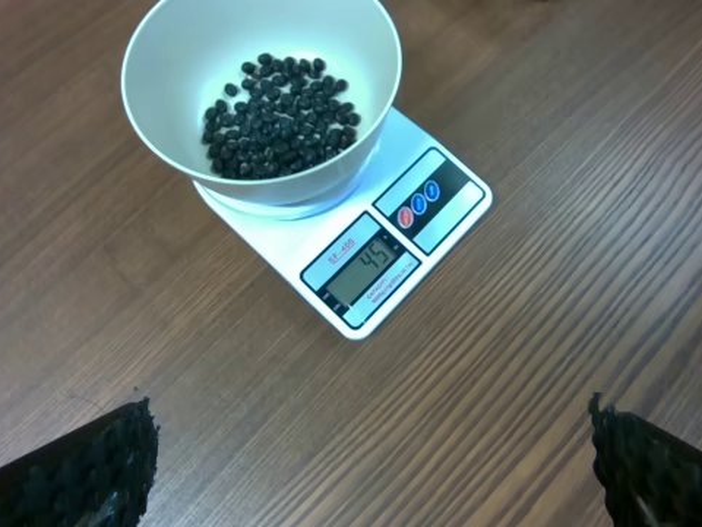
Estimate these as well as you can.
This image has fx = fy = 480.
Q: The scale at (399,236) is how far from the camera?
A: ~0.336 meters.
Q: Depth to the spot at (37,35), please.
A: ~0.441 meters.
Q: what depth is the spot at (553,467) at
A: ~0.299 meters.
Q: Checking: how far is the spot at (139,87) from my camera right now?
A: ~0.298 meters.
